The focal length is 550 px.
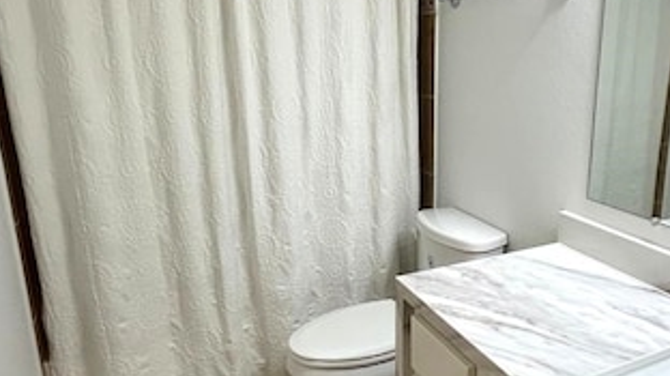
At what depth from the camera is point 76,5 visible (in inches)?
67.6

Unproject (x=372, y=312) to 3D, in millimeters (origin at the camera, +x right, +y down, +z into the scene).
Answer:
(147, 429, 1896)

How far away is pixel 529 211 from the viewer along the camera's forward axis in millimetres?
1638

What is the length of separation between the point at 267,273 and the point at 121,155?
639 millimetres

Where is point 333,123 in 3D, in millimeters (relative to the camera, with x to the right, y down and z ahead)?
(16, -239, 2050)

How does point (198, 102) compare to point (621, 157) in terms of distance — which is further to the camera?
point (198, 102)

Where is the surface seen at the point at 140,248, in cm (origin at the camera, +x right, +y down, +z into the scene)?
(-61, 20, 194)

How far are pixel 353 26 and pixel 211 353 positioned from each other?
1.29m

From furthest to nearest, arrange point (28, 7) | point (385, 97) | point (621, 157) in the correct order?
point (385, 97), point (28, 7), point (621, 157)

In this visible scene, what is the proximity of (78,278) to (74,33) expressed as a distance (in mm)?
763

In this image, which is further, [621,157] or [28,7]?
[28,7]

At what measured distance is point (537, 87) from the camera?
5.05 ft

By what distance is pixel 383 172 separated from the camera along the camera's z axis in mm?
2146

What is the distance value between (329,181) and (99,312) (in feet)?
2.84

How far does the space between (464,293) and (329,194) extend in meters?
0.99

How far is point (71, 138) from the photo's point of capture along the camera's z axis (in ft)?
5.90

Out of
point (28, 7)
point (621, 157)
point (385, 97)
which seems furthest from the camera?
point (385, 97)

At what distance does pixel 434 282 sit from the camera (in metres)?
1.27

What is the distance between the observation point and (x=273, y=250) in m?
2.09

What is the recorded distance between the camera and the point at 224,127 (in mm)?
1945

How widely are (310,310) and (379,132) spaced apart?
29.5 inches

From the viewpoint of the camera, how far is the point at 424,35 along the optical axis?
2.12 metres

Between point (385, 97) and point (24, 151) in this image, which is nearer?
point (24, 151)
